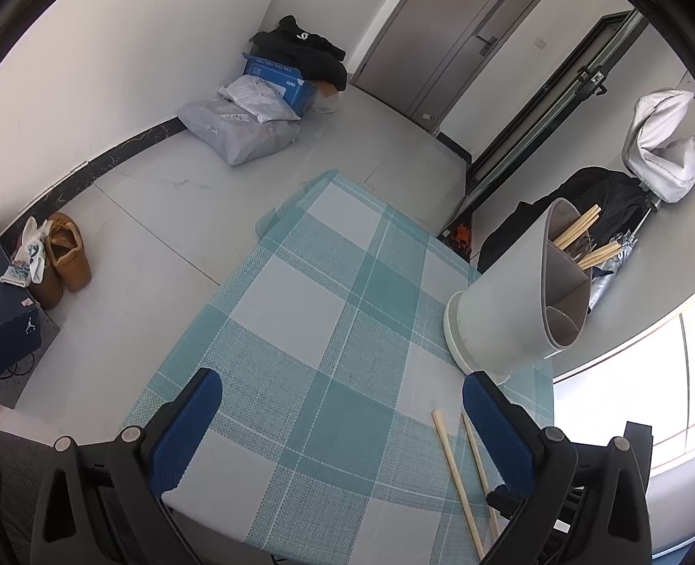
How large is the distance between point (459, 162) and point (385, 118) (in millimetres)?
693

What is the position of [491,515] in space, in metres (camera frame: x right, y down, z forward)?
(0.142, 0.223, 0.181)

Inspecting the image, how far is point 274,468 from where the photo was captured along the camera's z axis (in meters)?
0.14

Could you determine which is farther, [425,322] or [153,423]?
[425,322]

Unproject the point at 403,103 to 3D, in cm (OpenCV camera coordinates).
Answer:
(48.1, -151.3, 205.4)

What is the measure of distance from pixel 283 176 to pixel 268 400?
3.028ft

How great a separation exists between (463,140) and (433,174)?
849mm

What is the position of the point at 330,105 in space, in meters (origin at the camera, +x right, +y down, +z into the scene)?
(-0.092, -1.018, 1.416)

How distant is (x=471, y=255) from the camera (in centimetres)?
110.9

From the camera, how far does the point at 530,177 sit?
36.36 inches

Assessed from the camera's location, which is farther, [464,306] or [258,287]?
[464,306]

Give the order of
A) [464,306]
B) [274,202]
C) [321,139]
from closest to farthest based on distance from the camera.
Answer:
[464,306] → [274,202] → [321,139]

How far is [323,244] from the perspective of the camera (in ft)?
0.88

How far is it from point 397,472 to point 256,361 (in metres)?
0.13

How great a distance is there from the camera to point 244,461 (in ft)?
0.46

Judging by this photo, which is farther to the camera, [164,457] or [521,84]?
[521,84]

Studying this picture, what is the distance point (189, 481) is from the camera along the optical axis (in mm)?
116

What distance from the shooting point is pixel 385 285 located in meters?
0.28

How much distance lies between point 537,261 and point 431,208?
1215 millimetres

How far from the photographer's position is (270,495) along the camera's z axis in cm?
13.4

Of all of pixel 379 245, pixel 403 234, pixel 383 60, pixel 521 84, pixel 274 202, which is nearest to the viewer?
pixel 379 245

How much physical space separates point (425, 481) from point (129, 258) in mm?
734

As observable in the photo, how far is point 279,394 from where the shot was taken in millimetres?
175
